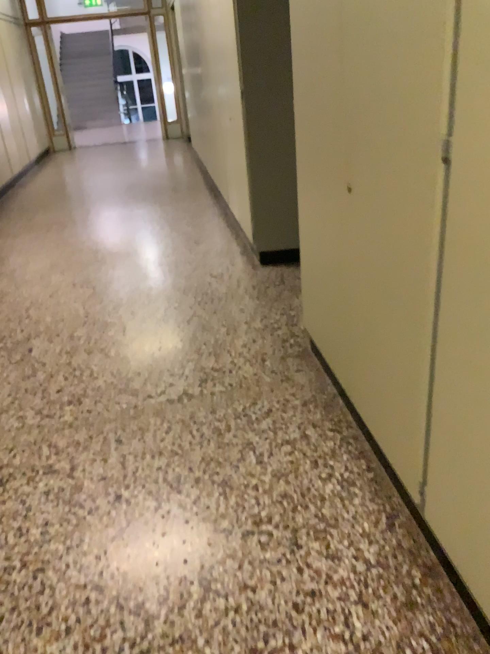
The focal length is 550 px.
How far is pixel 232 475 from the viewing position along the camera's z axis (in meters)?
2.00

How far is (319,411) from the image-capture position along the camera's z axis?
231cm

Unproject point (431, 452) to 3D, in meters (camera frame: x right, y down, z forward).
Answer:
(0.49, 0.34, 1.43)

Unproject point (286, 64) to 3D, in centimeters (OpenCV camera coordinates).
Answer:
(25, -151, 324)

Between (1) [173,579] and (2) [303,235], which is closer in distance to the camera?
(1) [173,579]

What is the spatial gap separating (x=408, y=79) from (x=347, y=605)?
135cm

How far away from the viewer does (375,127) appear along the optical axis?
4.87 feet

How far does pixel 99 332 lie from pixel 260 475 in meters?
1.60

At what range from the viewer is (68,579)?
166 centimetres

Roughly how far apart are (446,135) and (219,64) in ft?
12.2

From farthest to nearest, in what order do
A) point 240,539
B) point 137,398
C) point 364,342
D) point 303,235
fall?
point 137,398, point 303,235, point 364,342, point 240,539

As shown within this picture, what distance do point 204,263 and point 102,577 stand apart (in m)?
2.74

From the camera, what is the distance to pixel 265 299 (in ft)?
11.2

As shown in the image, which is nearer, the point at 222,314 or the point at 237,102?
the point at 222,314

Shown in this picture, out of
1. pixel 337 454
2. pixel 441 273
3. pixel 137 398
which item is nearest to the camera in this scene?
pixel 441 273

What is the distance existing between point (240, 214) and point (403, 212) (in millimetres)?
2870

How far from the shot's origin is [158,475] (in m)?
2.04

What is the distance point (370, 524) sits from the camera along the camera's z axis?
174 cm

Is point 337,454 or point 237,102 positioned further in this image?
point 237,102

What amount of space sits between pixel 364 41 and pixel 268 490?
56.5 inches

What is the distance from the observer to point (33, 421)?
8.03 feet

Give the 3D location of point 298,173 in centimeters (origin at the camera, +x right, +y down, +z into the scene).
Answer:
(21, -56, 211)

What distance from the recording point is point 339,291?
206cm
